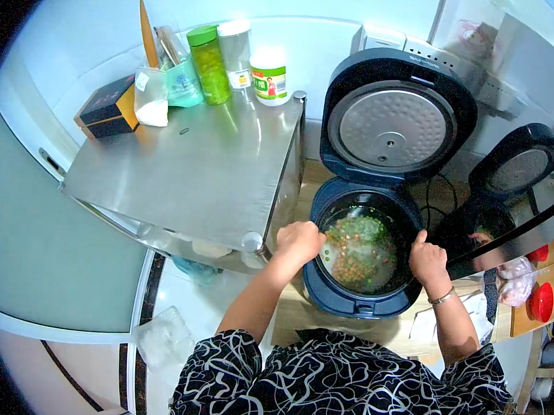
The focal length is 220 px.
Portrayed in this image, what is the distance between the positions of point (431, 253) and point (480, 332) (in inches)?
21.09

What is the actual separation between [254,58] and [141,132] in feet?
1.194

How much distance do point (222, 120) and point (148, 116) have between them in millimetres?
209

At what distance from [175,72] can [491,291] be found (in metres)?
1.220

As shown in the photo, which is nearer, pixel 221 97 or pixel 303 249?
pixel 303 249

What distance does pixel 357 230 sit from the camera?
51.8 centimetres

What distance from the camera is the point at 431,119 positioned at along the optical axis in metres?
0.266

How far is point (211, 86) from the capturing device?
0.452m

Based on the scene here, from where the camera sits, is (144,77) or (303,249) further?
(144,77)

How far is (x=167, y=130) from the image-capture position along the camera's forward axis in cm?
50.7

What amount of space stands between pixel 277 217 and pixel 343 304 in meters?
0.407

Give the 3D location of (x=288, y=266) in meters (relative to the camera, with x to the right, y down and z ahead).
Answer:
(0.016, 0.091, 0.336)

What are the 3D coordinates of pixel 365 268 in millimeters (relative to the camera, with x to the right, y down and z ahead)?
(209, 145, 481)

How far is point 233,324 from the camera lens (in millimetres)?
298

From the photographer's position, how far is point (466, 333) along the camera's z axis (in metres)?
0.216

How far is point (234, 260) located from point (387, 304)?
27.28 inches

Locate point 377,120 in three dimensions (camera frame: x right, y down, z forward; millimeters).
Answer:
(160, -144, 312)

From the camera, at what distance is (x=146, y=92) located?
0.437 metres

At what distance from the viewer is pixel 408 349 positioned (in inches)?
17.59

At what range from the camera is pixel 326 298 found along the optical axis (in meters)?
0.377
